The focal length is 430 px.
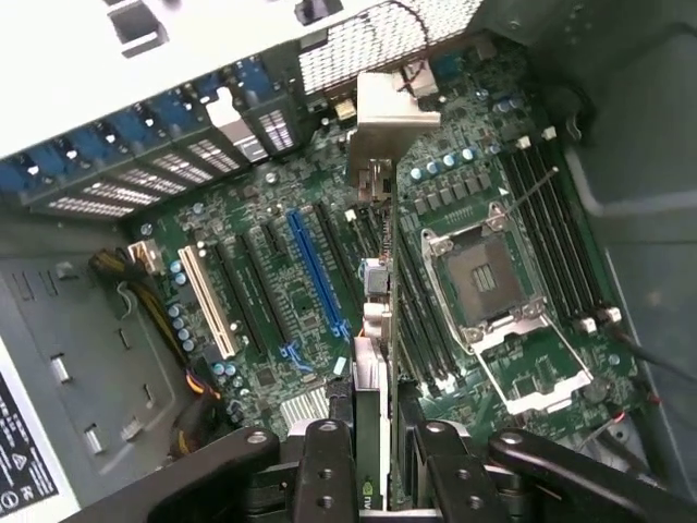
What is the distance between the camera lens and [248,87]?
204 mm

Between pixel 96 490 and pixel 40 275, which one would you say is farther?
pixel 40 275

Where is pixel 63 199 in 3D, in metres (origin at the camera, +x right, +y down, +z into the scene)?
(-0.151, -0.036, 0.225)

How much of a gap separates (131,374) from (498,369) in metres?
0.259

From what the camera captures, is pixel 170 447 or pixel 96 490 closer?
pixel 96 490

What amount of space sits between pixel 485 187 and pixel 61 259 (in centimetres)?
28.0

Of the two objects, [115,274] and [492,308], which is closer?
[115,274]

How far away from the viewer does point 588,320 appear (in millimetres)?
314

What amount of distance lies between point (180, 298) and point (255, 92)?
0.175 metres

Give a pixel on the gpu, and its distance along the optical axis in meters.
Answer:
[370,371], 0.145 meters

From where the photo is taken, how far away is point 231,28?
0.168 m

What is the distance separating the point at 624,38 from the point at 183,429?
1.109ft

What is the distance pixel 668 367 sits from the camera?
27.7 centimetres

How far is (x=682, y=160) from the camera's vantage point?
22.9 cm

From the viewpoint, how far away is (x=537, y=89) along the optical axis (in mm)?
322

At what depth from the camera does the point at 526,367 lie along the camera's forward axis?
332mm

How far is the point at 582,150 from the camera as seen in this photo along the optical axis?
12.24 inches

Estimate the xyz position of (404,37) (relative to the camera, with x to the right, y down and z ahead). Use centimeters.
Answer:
(3.4, -13.5, 25.0)
